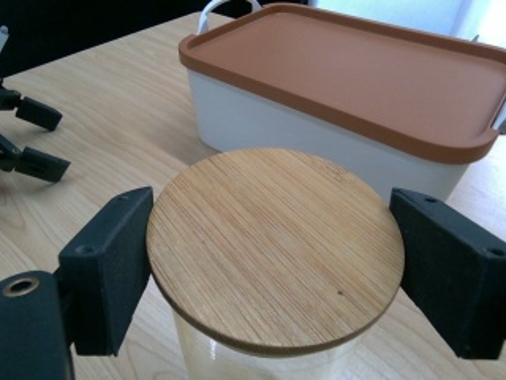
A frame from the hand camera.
Input: What's the minimum gripper opening that fits around the round wooden lid seen at [275, 246]?
Output: Something like 5.5 centimetres.
Input: Tell me: the white handle seen at [204, 18] or the round wooden lid seen at [275, 246], which is nearer the camera?
Output: The round wooden lid is closer.
Input: Any idea how far the orange lid seen at [411, 86] is from the round wooden lid seen at [275, 246]?
Output: It's about 24.2 centimetres.
